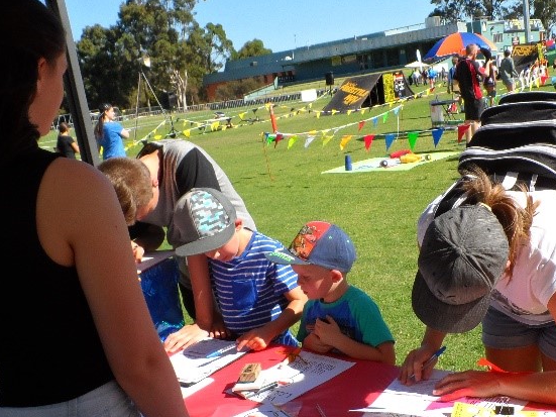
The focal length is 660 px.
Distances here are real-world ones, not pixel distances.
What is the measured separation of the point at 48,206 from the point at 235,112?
36.7 metres

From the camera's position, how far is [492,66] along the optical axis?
18.5m

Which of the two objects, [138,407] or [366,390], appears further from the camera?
[366,390]

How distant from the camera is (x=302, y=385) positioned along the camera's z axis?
2219 mm

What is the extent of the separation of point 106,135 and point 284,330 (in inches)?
384

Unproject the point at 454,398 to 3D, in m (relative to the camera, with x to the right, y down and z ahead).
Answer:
(0.53, 0.57, 1.91)

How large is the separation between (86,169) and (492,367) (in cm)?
170

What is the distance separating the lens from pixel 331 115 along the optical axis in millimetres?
24233

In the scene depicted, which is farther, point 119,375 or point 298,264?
point 298,264

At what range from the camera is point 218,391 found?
2.32 meters

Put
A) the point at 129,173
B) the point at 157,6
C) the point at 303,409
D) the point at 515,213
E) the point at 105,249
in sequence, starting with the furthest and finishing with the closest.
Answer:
the point at 157,6 → the point at 129,173 → the point at 303,409 → the point at 515,213 → the point at 105,249

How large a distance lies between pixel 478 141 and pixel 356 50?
6145 cm

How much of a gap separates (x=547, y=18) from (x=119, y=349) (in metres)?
69.9

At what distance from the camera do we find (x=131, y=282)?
3.83 ft

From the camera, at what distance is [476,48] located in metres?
15.9

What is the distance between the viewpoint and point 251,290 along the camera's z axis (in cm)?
277

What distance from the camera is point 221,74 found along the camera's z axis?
66.8 m

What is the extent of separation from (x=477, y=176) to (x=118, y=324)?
43.1 inches

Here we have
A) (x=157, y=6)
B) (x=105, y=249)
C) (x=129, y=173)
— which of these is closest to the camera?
(x=105, y=249)

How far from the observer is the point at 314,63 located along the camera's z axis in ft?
214

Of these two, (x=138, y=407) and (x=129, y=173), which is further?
(x=129, y=173)

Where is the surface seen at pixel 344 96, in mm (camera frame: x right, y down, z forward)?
(2377, -3941, 23493)

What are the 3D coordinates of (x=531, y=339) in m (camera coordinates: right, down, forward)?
(0.87, 0.45, 2.19)
